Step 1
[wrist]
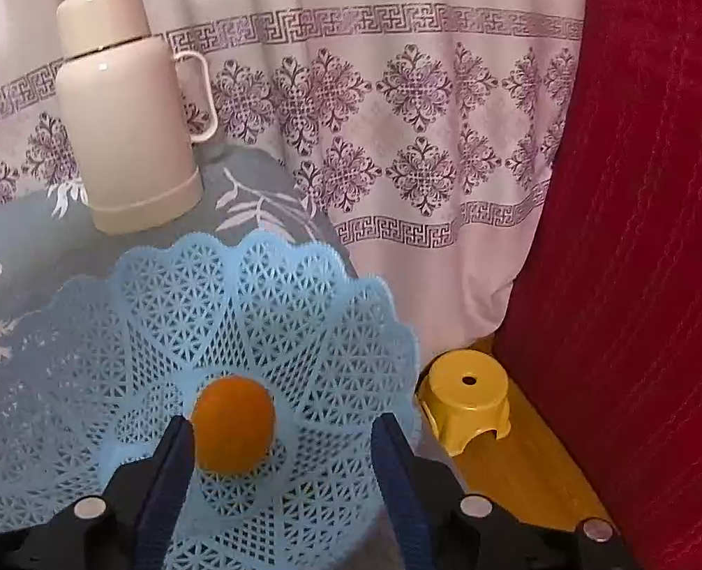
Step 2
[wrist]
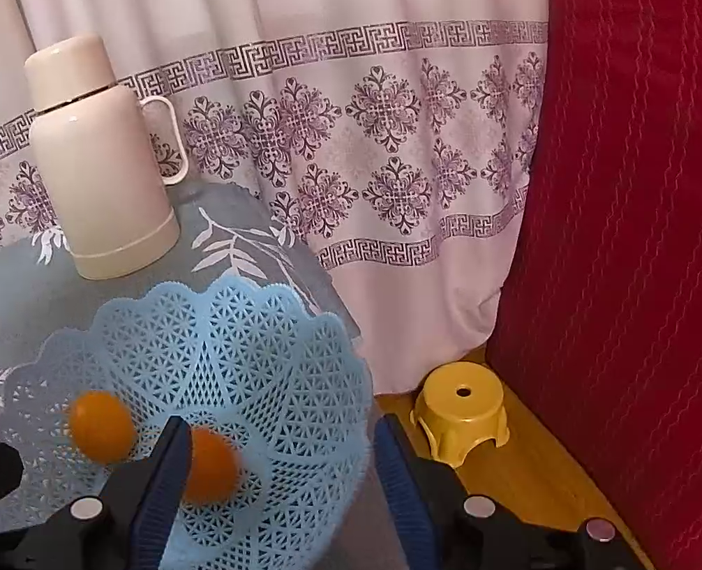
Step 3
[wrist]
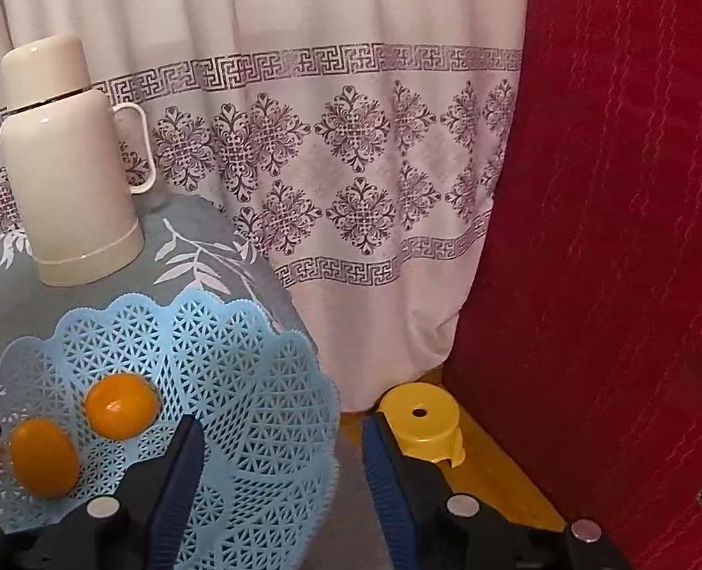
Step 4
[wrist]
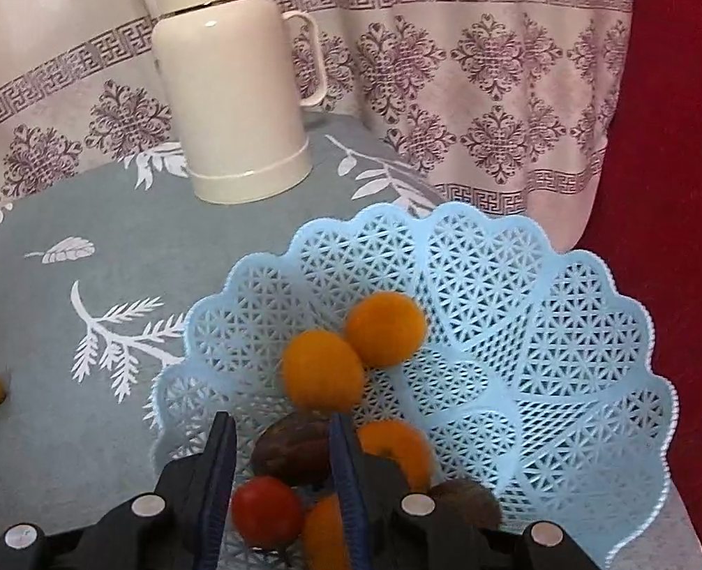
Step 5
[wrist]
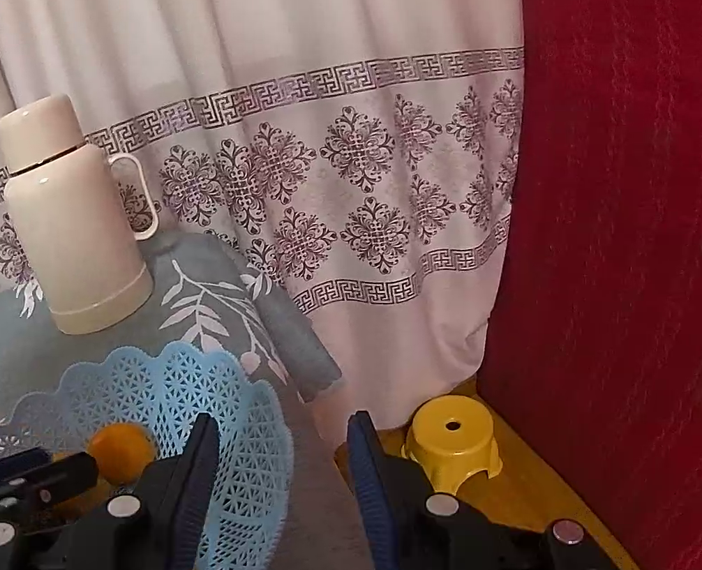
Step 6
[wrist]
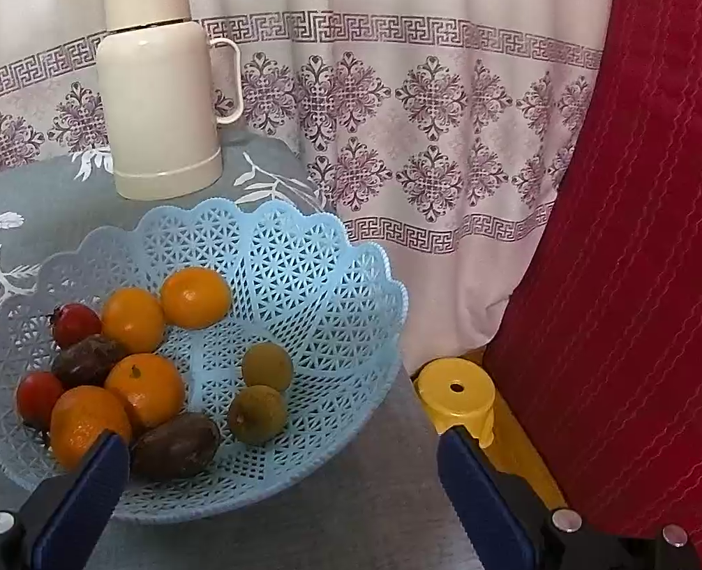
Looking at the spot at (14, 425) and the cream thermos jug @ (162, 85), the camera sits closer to the spot at (14, 425).
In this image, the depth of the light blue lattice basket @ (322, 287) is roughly 24.8 centimetres.
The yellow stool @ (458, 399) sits 95.9 centimetres from the camera.
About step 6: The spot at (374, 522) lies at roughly 15.4 centimetres from the camera.
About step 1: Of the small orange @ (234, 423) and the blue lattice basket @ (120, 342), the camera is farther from the blue lattice basket.
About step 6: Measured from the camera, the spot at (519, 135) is 78.6 centimetres away.
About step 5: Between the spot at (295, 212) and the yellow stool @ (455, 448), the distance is 61.2 centimetres.
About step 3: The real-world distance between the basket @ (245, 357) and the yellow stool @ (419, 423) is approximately 80.7 centimetres.
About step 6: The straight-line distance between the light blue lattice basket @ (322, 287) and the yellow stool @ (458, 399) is 80.4 centimetres.
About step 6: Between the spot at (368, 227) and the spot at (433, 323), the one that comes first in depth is the spot at (368, 227).
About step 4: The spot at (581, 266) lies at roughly 19.3 centimetres from the camera.
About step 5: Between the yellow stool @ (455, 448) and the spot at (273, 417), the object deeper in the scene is the yellow stool @ (455, 448).
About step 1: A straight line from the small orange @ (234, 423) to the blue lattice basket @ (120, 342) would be 11.3 centimetres long.
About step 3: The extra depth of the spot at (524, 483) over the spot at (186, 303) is 68.9 centimetres.
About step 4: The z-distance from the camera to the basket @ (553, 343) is 20.1 centimetres.
